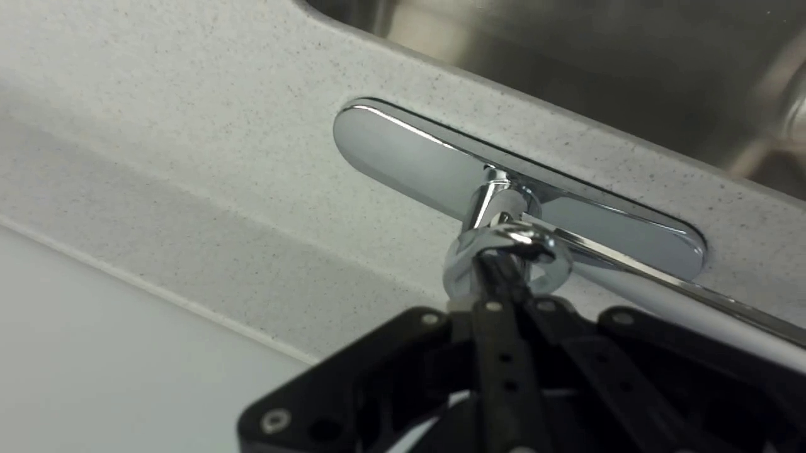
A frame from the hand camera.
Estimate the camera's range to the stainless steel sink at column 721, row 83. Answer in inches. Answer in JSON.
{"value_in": 13.7}
